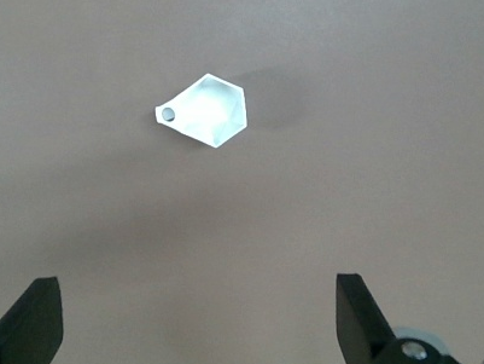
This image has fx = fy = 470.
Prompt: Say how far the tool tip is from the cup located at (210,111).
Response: Approximately 42.2 cm.

